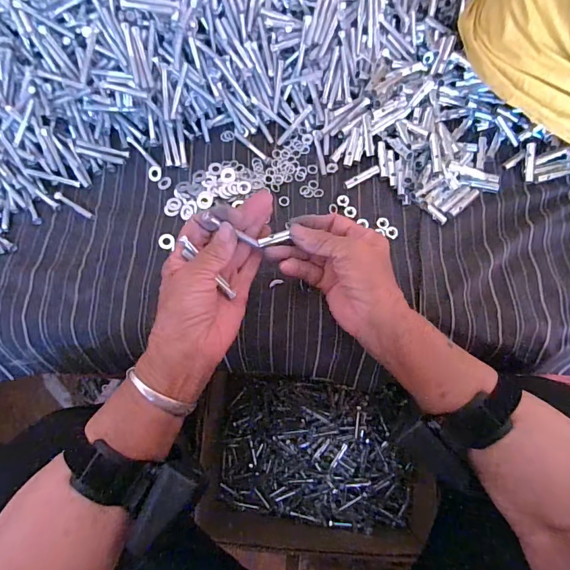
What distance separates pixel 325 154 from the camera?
472 mm

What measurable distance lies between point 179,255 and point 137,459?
0.162 m

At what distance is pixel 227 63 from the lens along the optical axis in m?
0.464

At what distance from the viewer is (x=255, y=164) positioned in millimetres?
472

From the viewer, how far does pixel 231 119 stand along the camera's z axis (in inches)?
19.25

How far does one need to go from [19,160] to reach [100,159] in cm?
8.7

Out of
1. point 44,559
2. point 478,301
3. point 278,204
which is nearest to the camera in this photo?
point 44,559

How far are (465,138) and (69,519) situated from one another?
1.764 feet

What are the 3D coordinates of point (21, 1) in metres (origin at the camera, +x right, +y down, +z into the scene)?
(-0.268, -0.288, 0.433)

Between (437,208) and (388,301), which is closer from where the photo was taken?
(388,301)

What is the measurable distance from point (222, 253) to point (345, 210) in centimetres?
17.3

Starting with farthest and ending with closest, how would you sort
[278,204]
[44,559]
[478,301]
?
[278,204] > [478,301] > [44,559]

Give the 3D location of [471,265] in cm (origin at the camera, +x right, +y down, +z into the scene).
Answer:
(20.3, -2.0, 42.4)

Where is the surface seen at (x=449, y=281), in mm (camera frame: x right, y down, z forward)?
(175, -3, 414)

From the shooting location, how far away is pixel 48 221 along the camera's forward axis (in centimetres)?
45.5

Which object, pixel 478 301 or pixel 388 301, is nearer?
pixel 388 301

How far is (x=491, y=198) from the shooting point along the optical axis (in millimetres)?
455

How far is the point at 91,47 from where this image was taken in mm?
440

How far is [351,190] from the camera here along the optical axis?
45.8 cm

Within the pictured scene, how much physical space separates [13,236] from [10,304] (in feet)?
0.266

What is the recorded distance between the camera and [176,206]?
0.460 m

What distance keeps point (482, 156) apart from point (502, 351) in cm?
22.9

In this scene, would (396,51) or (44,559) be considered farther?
(396,51)
